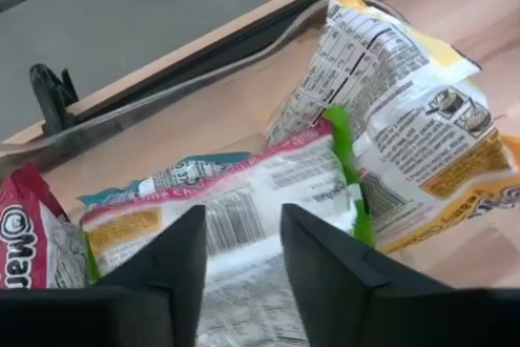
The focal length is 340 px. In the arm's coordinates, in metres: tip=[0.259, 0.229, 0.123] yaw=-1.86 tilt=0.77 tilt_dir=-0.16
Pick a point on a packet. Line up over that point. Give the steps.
Packet: pixel (440, 172)
Going straight down, the gripper lands at: (252, 239)
Offset right in the image ≈ 0.075 m
Offset up in the image ≈ 0.022 m
Image right, in the arm's axes = (cos(yaw), sin(yaw)) = (cos(-1.86), sin(-1.86)) = (-0.285, -0.958)
Image up, in the arm's axes = (-sin(yaw), cos(yaw)) = (0.958, -0.285)
Move = offset right × image right + offset up × image up = 0.075 × (-0.285, -0.958) + 0.022 × (0.958, -0.285) = (0.000, -0.078) m
Target = tip + move = (0.259, 0.229) + (0.000, -0.078) = (0.259, 0.151) m
Length of the move = √(0.000² + (-0.078)²) = 0.078 m
Lined up to begin with (within 0.02 m)? 0.078 ≥ 0.02, so no
